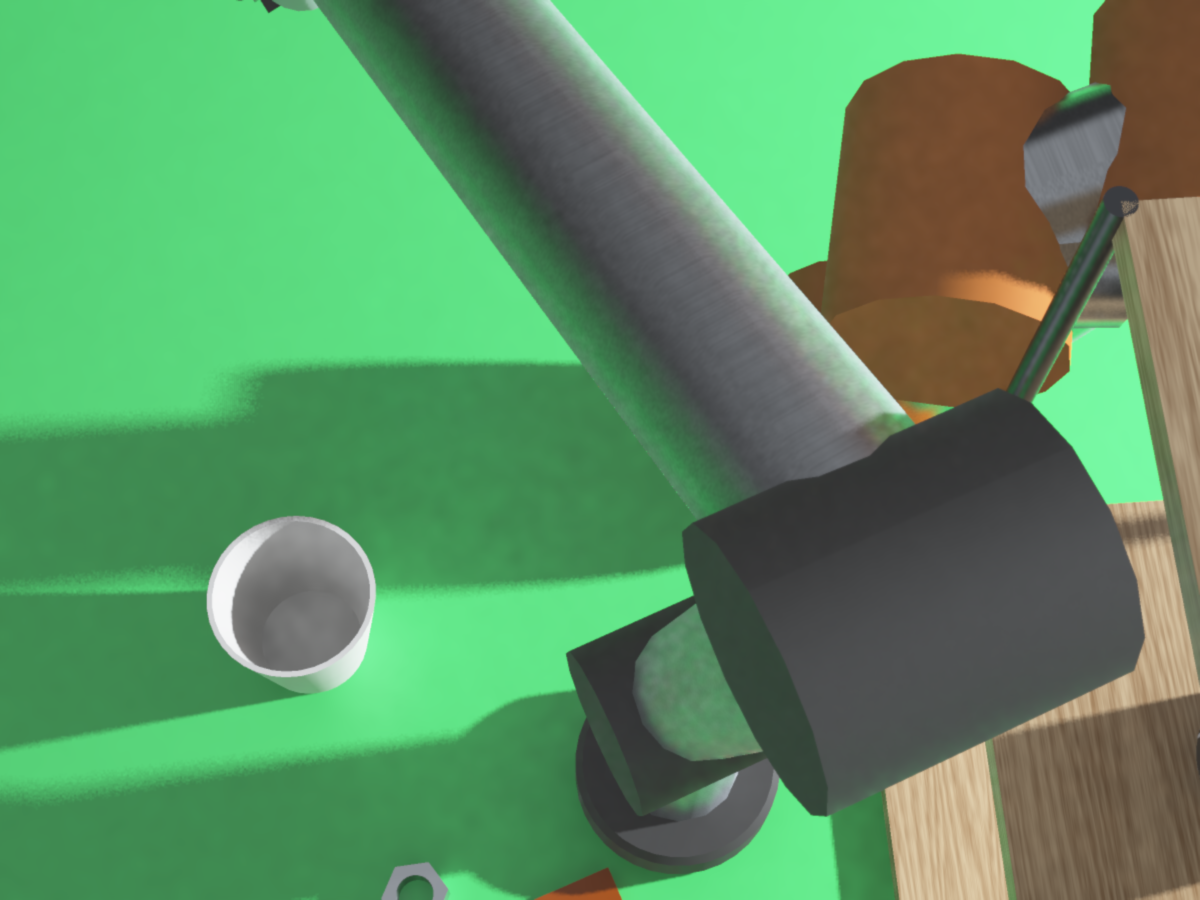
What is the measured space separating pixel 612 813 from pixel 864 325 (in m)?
0.38

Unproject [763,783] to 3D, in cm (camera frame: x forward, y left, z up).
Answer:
(105.3, -9.0, -18.4)

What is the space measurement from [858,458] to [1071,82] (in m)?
0.83

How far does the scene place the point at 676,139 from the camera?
4.091ft

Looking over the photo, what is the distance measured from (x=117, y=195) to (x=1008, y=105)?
2.143 feet

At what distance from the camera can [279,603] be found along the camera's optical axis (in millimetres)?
1122

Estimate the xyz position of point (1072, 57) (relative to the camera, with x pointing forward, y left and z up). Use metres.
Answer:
(1.273, -0.314, 0.261)

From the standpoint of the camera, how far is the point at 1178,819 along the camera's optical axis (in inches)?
31.10

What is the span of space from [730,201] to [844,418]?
2.376 feet

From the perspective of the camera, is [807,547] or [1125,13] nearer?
[807,547]

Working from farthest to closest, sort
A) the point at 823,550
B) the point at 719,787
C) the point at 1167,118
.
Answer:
the point at 719,787 → the point at 1167,118 → the point at 823,550

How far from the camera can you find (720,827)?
3.425 ft

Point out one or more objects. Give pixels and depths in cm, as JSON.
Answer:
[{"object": "cup", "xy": [294, 602], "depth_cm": 112.3}]

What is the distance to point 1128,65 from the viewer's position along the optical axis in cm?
78.1

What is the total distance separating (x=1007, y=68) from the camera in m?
0.79

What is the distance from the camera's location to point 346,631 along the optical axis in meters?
1.12

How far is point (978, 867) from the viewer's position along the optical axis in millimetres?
1057

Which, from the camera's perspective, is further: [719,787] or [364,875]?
[364,875]
